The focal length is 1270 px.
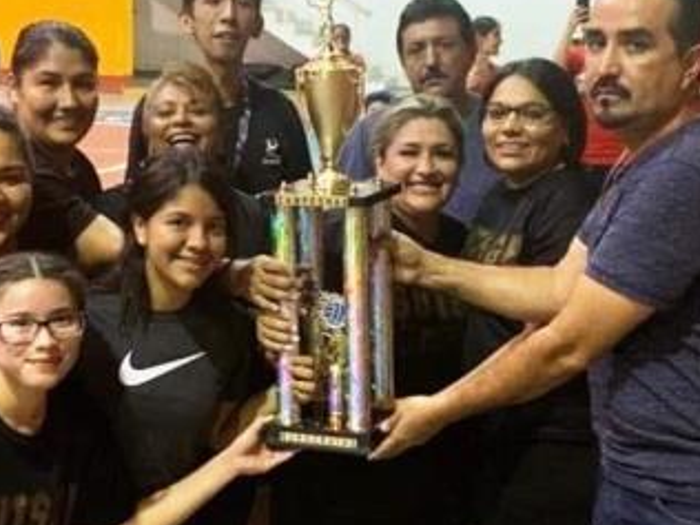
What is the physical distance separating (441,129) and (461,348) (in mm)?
496

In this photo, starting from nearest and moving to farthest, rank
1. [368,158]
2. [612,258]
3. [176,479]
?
[612,258] < [176,479] < [368,158]

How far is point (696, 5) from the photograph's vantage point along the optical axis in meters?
2.25

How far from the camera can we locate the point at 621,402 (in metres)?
2.35

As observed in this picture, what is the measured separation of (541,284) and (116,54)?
1765cm

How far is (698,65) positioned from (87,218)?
1.41 meters

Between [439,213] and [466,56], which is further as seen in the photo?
[466,56]

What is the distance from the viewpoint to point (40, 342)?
90.6 inches

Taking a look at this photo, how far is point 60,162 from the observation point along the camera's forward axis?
3.07 meters

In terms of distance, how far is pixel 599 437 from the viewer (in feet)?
8.33

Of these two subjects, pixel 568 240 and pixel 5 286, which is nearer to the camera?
pixel 5 286

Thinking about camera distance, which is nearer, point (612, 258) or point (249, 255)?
point (612, 258)

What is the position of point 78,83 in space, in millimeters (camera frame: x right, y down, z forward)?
(-651, -430, 3035)

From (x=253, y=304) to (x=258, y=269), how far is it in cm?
15

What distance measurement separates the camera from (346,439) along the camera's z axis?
8.33 feet

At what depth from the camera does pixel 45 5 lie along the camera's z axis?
19099 mm

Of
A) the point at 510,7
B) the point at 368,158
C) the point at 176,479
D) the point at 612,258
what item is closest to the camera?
the point at 612,258

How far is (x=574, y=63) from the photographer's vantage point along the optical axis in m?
6.78

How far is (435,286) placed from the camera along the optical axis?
8.50ft

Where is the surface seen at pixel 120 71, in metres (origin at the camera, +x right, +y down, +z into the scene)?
(-3.53, -2.94, 19.54)

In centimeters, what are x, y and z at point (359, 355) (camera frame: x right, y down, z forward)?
(2, 19, 253)

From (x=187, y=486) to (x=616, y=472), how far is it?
2.85 feet

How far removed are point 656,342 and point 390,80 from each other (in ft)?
56.5
